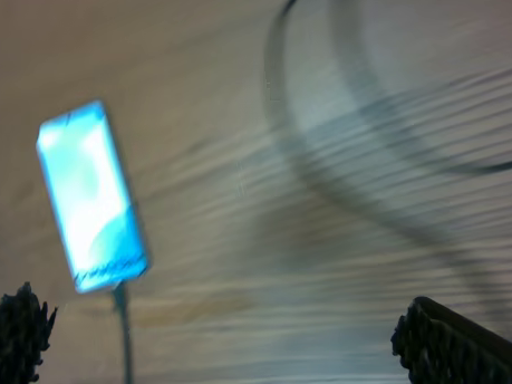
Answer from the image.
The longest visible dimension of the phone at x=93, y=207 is 16.1 centimeters.
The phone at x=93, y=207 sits 32.2 centimeters from the camera.
